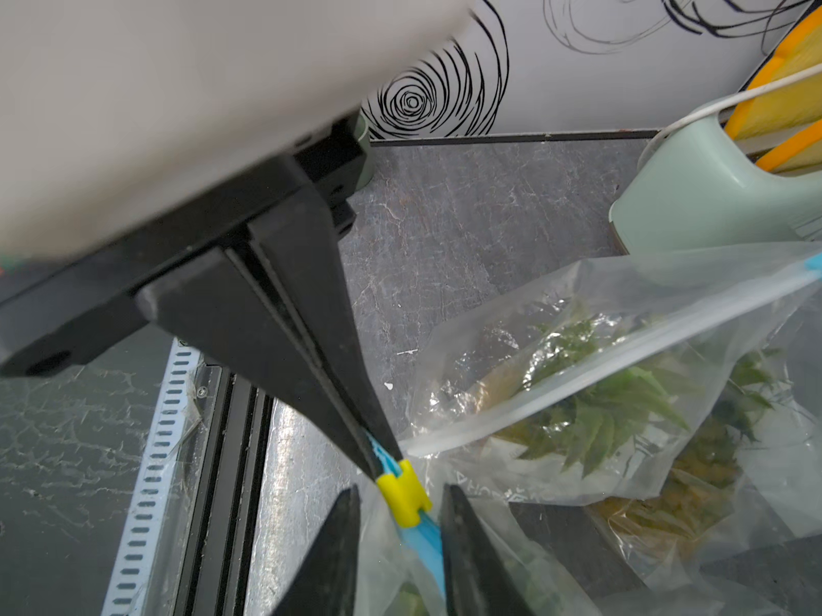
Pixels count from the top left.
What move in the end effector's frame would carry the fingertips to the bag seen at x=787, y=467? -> Right: 28.9 centimeters; down: 12.7 centimeters; forward: 11.9 centimeters.
